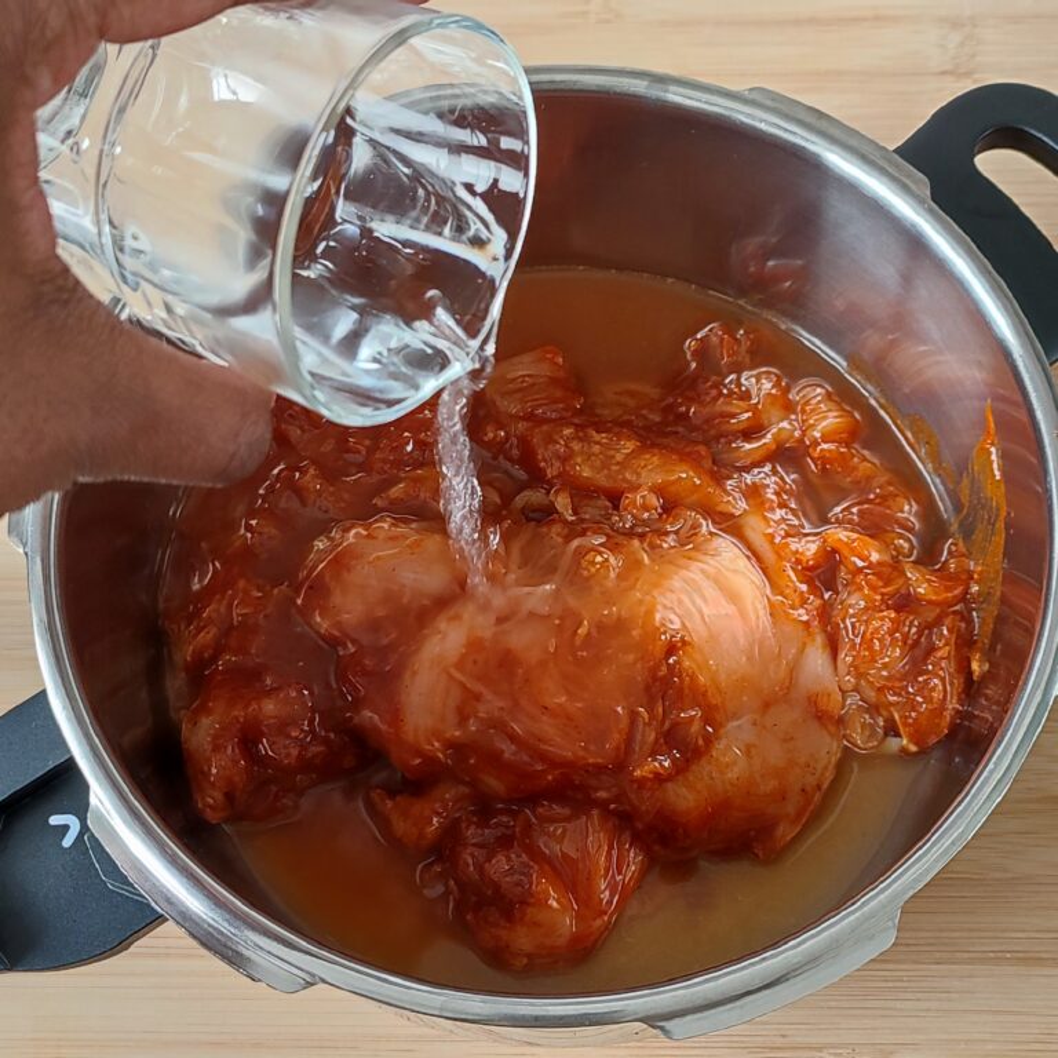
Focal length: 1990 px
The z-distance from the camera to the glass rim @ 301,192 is 34 centimetres.
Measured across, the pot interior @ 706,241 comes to 23 centimetres.
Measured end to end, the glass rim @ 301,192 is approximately 7 centimetres.
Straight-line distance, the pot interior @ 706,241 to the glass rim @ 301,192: 18 centimetres.
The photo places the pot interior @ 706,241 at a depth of 50 centimetres.
